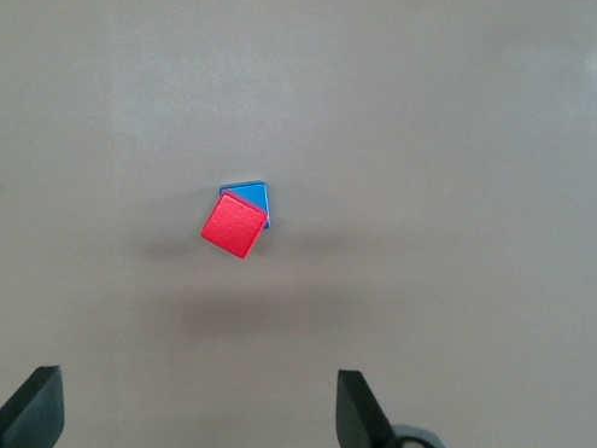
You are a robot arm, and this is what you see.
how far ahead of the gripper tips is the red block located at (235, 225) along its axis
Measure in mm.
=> 292 millimetres
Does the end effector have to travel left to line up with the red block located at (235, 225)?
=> nope
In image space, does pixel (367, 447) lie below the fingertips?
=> yep
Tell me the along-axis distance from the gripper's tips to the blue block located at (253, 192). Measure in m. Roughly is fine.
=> 0.34 metres
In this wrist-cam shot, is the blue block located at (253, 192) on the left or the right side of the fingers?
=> right
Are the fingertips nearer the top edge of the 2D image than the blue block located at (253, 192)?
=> nope
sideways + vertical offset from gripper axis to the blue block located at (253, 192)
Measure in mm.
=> 34 millimetres to the right, then 39 millimetres up
